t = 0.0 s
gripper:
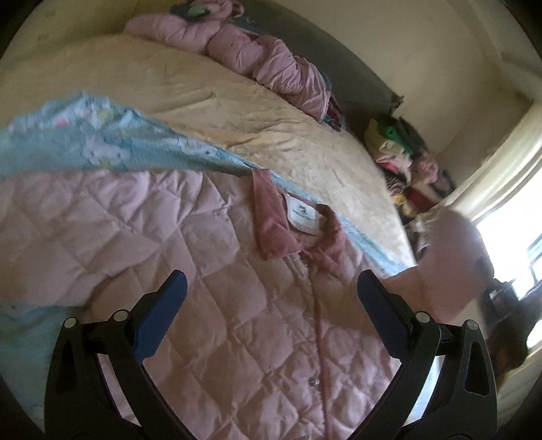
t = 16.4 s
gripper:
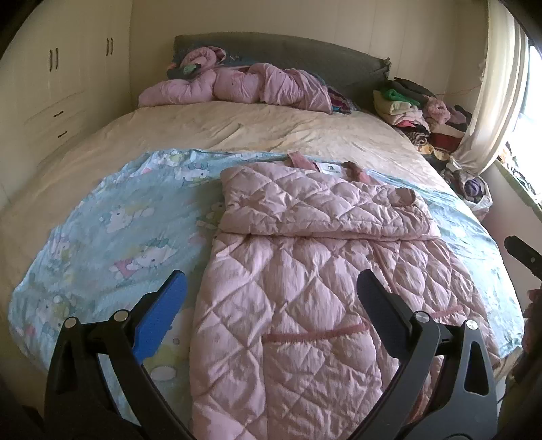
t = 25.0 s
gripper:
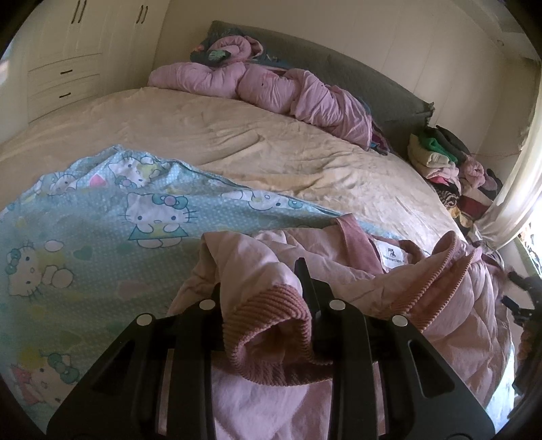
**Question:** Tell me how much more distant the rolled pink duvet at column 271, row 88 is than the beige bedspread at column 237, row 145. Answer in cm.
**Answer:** Approx. 43.3 centimeters

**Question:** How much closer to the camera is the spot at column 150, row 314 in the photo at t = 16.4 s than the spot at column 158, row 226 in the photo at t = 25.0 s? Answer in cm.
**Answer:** 17.9 centimeters

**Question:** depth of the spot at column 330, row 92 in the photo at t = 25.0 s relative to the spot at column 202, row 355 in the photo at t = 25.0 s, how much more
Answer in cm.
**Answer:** Approx. 91.3 centimeters

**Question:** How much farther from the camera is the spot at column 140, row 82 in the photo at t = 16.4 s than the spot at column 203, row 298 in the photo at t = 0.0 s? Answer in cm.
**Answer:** 156.0 centimeters

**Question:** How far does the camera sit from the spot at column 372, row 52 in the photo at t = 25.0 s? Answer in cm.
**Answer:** Approx. 132.2 centimeters

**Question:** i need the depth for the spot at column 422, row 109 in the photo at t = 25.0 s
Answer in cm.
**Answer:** Approx. 136.3 centimeters

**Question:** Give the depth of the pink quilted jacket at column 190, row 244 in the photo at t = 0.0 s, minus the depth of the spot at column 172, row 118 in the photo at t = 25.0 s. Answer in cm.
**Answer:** -33.5 centimeters

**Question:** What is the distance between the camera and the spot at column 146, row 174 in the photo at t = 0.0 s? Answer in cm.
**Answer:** Approx. 25.7 centimeters

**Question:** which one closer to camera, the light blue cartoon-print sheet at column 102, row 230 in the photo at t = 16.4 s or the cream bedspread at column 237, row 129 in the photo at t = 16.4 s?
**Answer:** The light blue cartoon-print sheet

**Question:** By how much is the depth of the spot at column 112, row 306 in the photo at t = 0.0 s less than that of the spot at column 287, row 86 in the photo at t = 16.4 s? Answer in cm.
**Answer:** 101.5 centimeters

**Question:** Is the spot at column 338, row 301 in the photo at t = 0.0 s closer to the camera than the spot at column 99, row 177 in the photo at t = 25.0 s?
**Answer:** No

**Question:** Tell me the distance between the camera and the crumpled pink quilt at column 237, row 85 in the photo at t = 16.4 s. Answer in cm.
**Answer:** Approx. 117.1 centimeters

